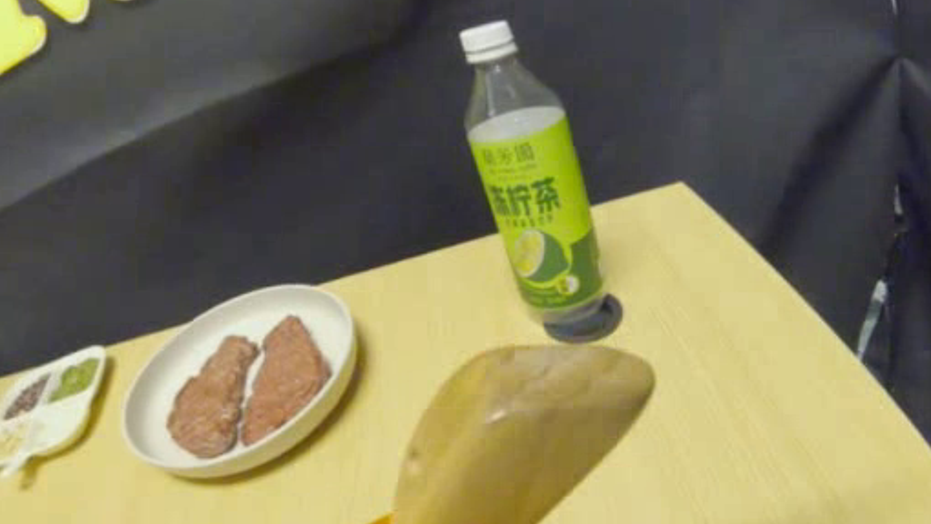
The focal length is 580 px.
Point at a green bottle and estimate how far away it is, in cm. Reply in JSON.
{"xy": [521, 134], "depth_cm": 30.9}
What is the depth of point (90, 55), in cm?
52.0
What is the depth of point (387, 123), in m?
0.59
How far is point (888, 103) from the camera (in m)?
0.54
